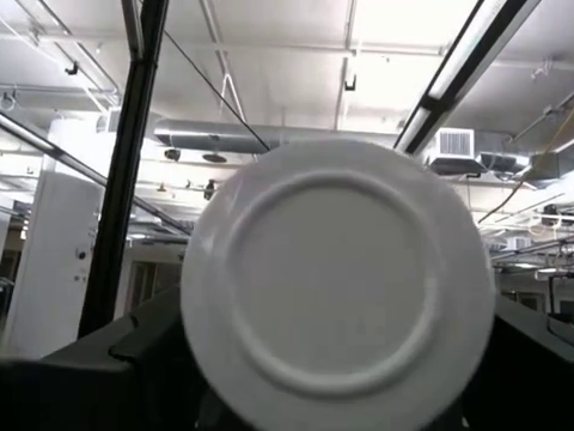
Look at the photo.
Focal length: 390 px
**Question:** What's the z-distance of the surface at (183,377) from the camera? Use inches. Reply in plain English.
**Answer:** From the look of it, the surface at (183,377) is 3.0 inches from the camera.

**Question:** Report the depth value at the surface at (466,125). Use inches. Reply in plain English.
**Answer:** In this image, the depth of the surface at (466,125) is roughly 151.4 inches.

**Question:** For this image, determine the depth of the white lid at (337,284). Use inches. Reply in plain English.
**Answer:** The camera is separated from the white lid at (337,284) by 2.4 inches.

**Question:** Which is the more distant of the surface at (565,82) and the surface at (359,261)? Reply in plain English.
**Answer:** Of the surface at (565,82) and the surface at (359,261), the one farther from the camera is the surface at (565,82).

**Question:** If I'm looking through this camera, how far away is the surface at (111,196)? Use inches. Reply in plain English.
**Answer:** Relative to the camera, the surface at (111,196) sits at a depth of 25.1 inches.

**Question:** At what distance from the camera does the surface at (358,62) appear? Use inches. Reply in plain English.
**Answer:** The surface at (358,62) has a depth from the camera of 125.4 inches.

**Question:** Say the depth of the surface at (481,275). Use inches. Reply in plain English.
**Answer:** The distance between the camera and the surface at (481,275) comes out to 2.3 inches.

**Question:** How far are the surface at (183,377) and the surface at (359,261) from each other? Use inches. Reply in plain English.
**Answer:** In the real scene, the surface at (183,377) and the surface at (359,261) are separated by 1.7 inches, point to point.

